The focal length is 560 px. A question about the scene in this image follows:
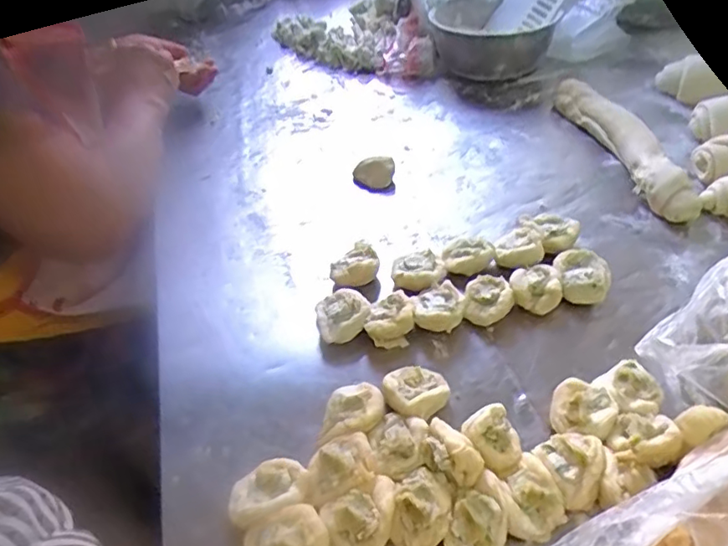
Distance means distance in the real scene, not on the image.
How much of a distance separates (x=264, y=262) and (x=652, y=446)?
38.7 centimetres

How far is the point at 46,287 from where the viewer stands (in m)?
0.556

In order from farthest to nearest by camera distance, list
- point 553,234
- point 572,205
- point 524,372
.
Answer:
point 572,205 → point 553,234 → point 524,372

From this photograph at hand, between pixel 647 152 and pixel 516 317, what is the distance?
0.271 m

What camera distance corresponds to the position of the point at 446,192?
0.656 metres

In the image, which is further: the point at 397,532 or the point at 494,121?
the point at 494,121

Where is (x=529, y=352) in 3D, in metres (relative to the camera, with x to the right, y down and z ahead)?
(0.144, 0.070, 0.489)

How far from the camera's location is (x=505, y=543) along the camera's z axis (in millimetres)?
374

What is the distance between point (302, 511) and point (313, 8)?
36.23 inches

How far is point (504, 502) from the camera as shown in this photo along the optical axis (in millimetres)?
371

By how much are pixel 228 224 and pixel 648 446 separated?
0.447 metres

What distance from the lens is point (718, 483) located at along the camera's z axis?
1.026 ft

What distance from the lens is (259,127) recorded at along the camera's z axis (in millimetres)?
775

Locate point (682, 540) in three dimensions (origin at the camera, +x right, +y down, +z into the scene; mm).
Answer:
(193, 162, 339)

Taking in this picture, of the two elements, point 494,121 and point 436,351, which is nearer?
point 436,351

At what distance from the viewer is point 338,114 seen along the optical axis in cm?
79.5

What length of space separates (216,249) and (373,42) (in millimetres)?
463

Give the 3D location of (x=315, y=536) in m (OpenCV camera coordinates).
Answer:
(-0.031, 0.170, 0.362)

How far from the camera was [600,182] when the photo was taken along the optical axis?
0.641 meters

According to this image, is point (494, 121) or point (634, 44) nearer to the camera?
point (494, 121)

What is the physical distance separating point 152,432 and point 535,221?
1.632ft

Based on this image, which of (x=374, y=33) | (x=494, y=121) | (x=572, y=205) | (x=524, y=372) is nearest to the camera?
(x=524, y=372)

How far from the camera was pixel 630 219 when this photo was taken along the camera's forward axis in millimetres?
601
